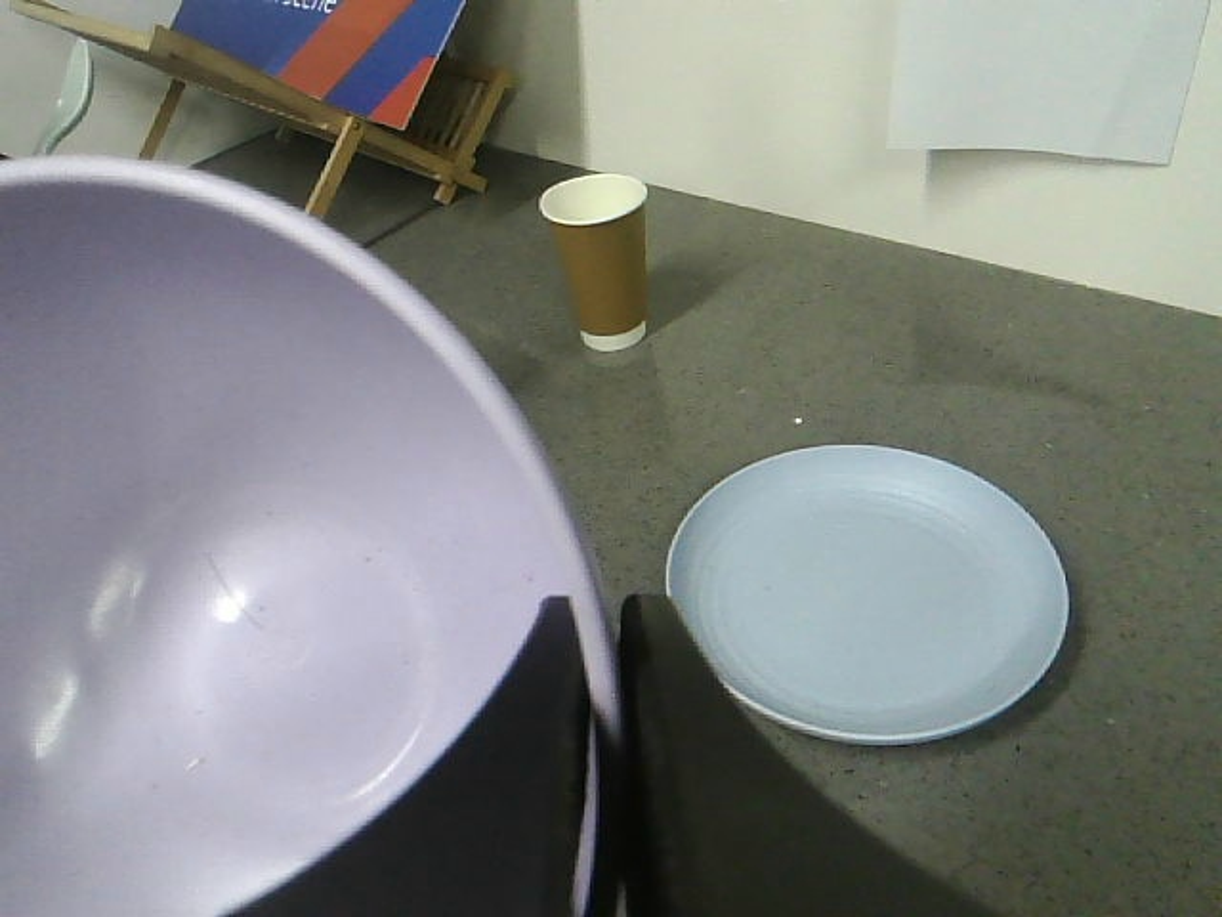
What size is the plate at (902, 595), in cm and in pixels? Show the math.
Physical size ≈ 21.3 cm
Endpoints: (671, 595), (1066, 595)
Size in pixels = 1066 - 671 = 395 px
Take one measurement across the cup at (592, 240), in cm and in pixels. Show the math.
Physical size ≈ 14.5 cm
Endpoints: (592, 174), (592, 348)
Size in pixels = 348 - 174 = 174 px
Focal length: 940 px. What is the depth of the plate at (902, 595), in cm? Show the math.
Distance = focal length * physical size / size in pixels = 940 * 21.3 / 395 = 50.7 cm
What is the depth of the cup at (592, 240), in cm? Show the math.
Distance = focal length * physical size / size in pixels = 940 * 14.5 / 174 = 78.3 cm
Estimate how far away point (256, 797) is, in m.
0.156
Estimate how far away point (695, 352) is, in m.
0.794
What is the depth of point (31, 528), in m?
0.151
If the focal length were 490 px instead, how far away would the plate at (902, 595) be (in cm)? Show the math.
Distance = focal length * physical size / size in pixels = 490 * 21.3 / 395 = 26.4 cm
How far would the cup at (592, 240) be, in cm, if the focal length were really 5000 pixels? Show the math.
Distance = focal length * physical size / size in pixels = 5000 * 14.5 / 174 = 416.7 cm
